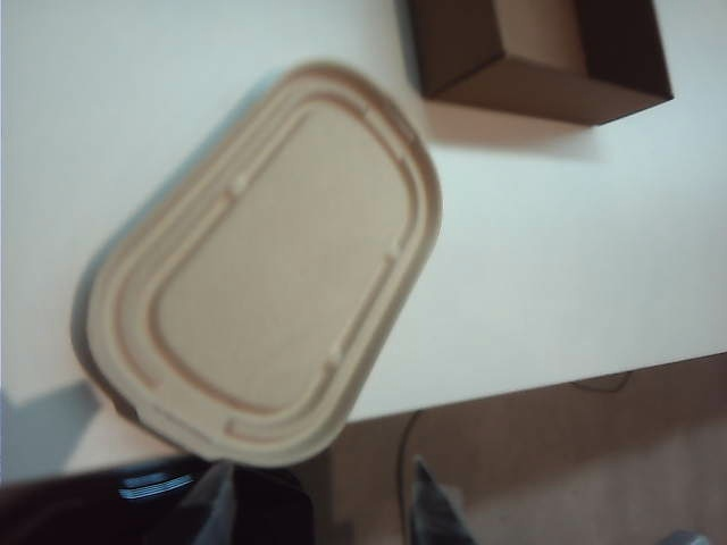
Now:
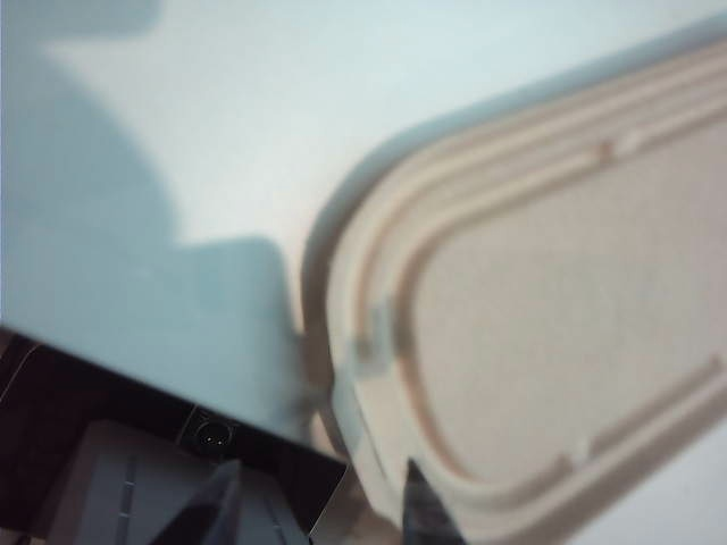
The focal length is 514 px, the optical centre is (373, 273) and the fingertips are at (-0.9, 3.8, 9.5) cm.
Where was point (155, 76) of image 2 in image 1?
out of view
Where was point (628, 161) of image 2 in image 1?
[246, 193]
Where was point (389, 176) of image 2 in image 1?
[94, 283]
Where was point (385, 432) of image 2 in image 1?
[198, 417]
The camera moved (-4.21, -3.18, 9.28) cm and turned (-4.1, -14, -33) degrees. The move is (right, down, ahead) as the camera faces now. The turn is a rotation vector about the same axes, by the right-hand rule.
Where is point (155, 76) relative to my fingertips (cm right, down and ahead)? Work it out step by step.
In image 1: out of view, so can't triangulate
Depth: about 11.1 cm
Right of the camera = (x - centre x) * depth / focal length = (155 - 373) * 11.1 / 514 = -4.7 cm
Down from the camera = (y - centre y) * depth / focal length = (76 - 273) * 11.1 / 514 = -4.3 cm
From the fingertips = (right, down, depth) - fingertips = (-4.7, -4.3, 11.1) - (-0.9, 3.8, 9.5) = (-3.8, -8.1, 1.6) cm
Between the fingers? no
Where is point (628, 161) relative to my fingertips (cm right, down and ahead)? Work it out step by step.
In image 1: (246, 193)
Lens distortion: small
Corrected for the turn = (246, 193) rotated by (4.1, 14, 33) degrees = (440, 137)
Parallax in x = 440 - 628 = -188 px
Pixels from centre = 440 - 373 = 67 px
Depth = (focal length * move right - pixels from centre * move ahead) / parallax = (514 * (-4.21) - 67 * 9.28) / (-188) = (-2163.94 - 621.76) / (-188) = -2785.7 / (-188) = 14.8 cm
Right of the camera = (x - centre x) * depth / focal length = (628 - 373) * 14.8 / 514 = 7.3 cm
Down from the camera = (y - centre y) * depth / focal length = (161 - 273) * 14.8 / 514 = -3.2 cm
From the fingertips = (right, down, depth) - fingertips = (7.3, -3.2, 14.8) - (-0.9, 3.8, 9.5) = (8.2, -7.0, 5.3) cm
Between the fingers? no
